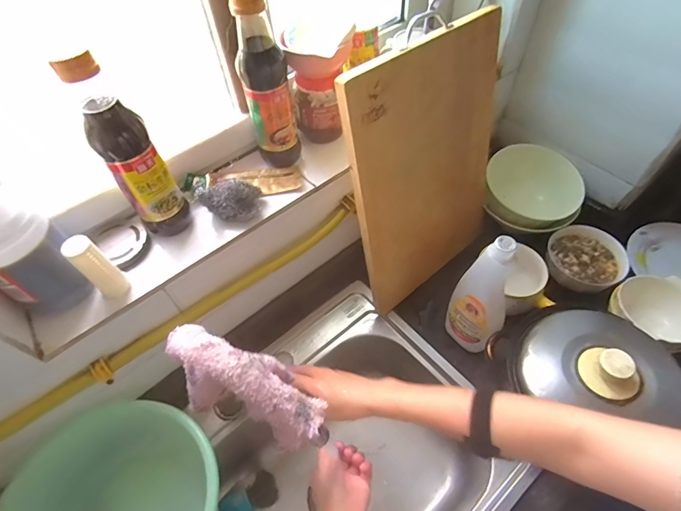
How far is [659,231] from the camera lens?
2.678 feet

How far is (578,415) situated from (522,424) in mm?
49

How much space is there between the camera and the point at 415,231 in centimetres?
68.3

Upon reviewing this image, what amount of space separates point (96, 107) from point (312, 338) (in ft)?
1.58

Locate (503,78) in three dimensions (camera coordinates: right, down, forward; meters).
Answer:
(0.348, -0.377, 0.839)

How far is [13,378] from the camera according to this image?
1.736 ft

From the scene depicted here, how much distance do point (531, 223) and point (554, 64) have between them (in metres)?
0.33

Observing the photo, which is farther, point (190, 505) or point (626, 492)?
point (190, 505)

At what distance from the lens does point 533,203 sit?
0.88m

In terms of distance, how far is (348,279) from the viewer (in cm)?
77.0

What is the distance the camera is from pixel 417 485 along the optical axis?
0.73 metres

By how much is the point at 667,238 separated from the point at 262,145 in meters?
0.84

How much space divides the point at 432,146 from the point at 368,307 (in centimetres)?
31.6

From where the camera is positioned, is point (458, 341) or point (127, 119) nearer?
point (127, 119)

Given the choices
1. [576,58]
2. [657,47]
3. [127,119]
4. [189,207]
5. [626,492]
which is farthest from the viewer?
[576,58]

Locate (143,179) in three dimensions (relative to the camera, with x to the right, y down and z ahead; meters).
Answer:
(-0.231, -0.089, 0.470)

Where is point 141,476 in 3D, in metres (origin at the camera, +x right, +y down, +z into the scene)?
(-0.299, 0.333, 0.593)

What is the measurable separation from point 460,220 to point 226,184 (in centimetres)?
43.8

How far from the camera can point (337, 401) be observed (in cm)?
49.3

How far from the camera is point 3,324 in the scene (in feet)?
1.38

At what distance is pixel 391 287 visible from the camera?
682 mm

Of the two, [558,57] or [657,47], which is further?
[558,57]

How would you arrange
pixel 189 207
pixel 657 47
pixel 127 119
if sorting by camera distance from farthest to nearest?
pixel 657 47 → pixel 189 207 → pixel 127 119
